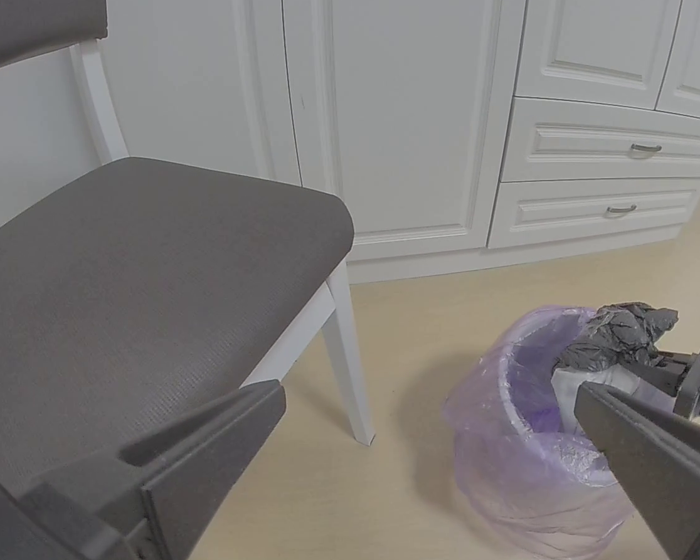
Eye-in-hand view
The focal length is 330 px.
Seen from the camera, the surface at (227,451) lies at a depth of 0.079 meters.
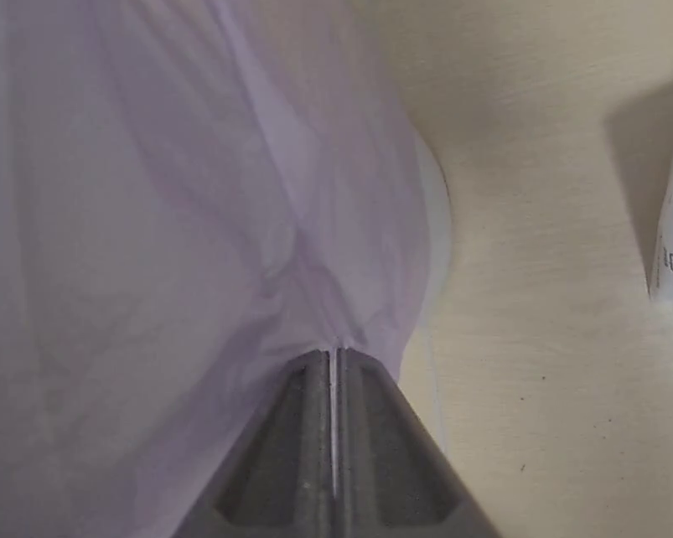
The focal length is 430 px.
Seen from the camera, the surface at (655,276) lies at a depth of 0.194 meters.
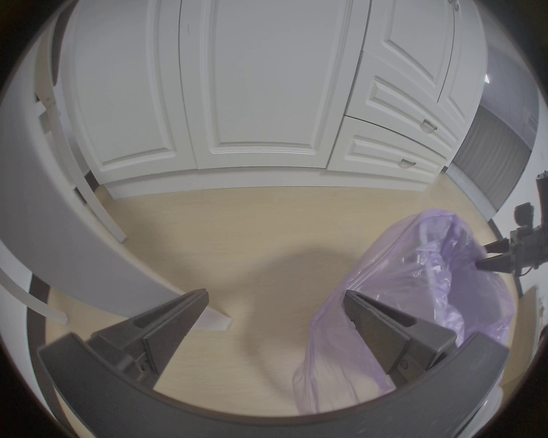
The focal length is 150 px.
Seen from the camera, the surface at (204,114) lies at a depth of 0.281 meters.
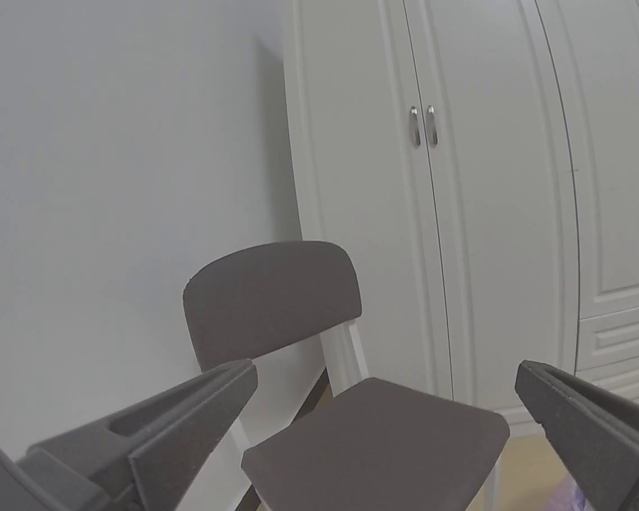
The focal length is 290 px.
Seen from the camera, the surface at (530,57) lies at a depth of 0.536 meters.
